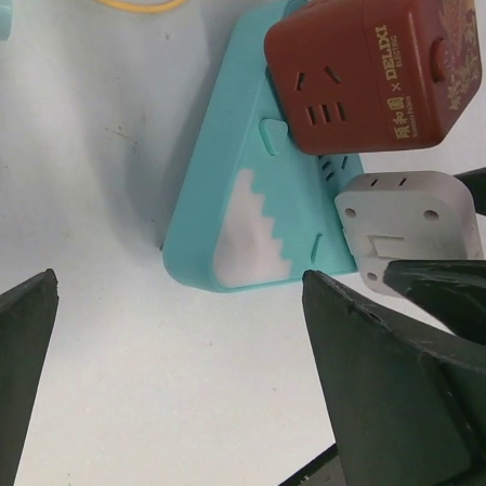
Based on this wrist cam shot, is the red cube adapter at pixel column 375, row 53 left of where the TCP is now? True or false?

False.

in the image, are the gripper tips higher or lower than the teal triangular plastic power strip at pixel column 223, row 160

Lower.

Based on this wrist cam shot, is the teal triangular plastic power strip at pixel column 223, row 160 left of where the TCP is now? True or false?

False.

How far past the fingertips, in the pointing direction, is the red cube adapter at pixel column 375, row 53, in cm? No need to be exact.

5 centimetres.

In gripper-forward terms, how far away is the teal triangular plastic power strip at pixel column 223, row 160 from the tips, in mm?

50 millimetres.

